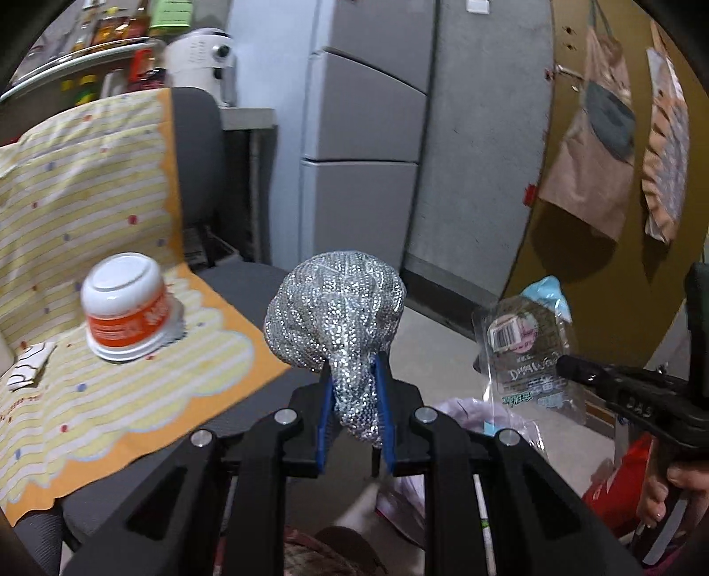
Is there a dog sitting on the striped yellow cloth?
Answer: No, there is no dog on the striped yellow cloth.
How far does the point at 344,74 lie from the point of view of this shot?
Answer: Approximately 17.9in.
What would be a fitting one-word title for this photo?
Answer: Sparkle
Checking: how far is the point at 546,362 from my camera right now?
Answer: Approximately 7.5in.
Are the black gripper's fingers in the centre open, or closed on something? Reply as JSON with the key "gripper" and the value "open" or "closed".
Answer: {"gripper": "closed"}
Can you tell me whether the crumpled foil ball seen at 336,321 or the point at 427,250 is closer to the camera?
Answer: The crumpled foil ball seen at 336,321.
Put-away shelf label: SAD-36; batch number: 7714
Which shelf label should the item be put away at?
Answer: The item should be put away at shelf SAD-36.
i need the depth for the point at 305,497
Answer: Approximately 19.9in.
